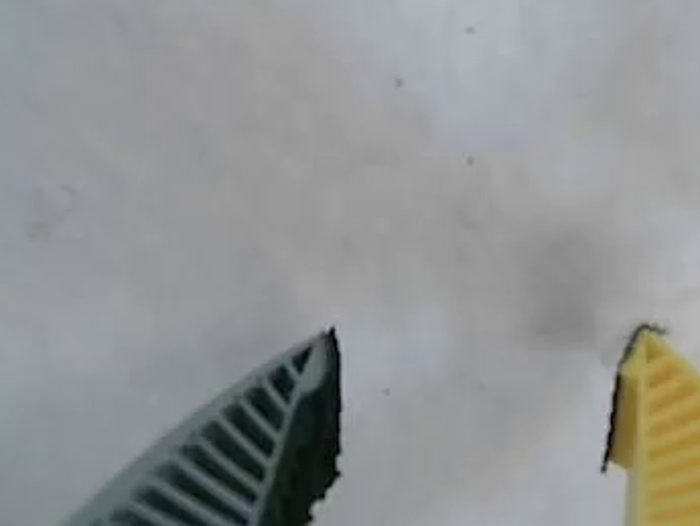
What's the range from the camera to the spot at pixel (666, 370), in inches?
Estimated at 5 in.
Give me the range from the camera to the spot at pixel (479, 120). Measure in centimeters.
It's 15 cm away.
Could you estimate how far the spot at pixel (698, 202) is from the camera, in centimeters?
Somewhere near 15 cm.
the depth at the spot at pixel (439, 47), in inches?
Approximately 6 in.
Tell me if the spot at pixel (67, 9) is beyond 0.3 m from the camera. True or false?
False
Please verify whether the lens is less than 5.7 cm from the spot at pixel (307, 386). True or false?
False
